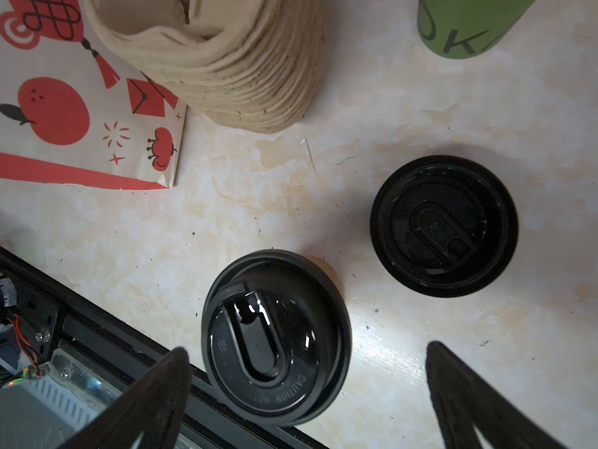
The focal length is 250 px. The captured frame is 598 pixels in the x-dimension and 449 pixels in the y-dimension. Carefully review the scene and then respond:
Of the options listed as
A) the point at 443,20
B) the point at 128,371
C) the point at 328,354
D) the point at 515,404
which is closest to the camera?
the point at 328,354

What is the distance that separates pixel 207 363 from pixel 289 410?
50 mm

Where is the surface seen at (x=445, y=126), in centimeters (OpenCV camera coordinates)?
(12.0, -7.5, 19.8)

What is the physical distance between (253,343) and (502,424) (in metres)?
0.10

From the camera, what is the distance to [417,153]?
204mm

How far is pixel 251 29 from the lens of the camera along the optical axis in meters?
0.11

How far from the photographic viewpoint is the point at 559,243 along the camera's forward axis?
177mm

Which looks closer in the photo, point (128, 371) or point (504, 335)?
point (504, 335)

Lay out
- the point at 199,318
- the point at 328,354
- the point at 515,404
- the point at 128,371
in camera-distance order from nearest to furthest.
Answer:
the point at 328,354 → the point at 515,404 → the point at 199,318 → the point at 128,371

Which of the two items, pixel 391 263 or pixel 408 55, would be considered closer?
pixel 391 263

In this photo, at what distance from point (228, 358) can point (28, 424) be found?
395 millimetres

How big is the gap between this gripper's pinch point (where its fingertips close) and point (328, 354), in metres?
0.03

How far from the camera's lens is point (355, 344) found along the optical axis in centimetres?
22.1

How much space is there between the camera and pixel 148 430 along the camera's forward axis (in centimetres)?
7.8

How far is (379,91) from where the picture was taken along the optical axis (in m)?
0.21

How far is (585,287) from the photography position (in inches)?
6.79

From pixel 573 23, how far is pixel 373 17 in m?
0.14

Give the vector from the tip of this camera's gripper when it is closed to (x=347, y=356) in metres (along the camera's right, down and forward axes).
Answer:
(0.022, 0.017, 0.038)

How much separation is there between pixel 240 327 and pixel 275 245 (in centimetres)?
11.3

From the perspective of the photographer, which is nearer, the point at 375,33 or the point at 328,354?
the point at 328,354

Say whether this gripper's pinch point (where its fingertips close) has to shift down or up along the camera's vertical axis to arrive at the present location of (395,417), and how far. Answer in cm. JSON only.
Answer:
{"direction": "down", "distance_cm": 10.2}

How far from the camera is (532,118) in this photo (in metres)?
0.18

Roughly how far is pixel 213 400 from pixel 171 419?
0.21 metres

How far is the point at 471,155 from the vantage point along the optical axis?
0.19 meters

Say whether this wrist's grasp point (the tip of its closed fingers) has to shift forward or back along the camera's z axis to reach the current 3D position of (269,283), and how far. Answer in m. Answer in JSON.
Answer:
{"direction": "forward", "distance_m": 0.034}

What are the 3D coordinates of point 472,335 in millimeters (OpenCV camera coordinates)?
(136, 80, 194)

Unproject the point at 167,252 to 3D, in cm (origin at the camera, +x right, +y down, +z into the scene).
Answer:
(-14.2, 2.8, 28.0)
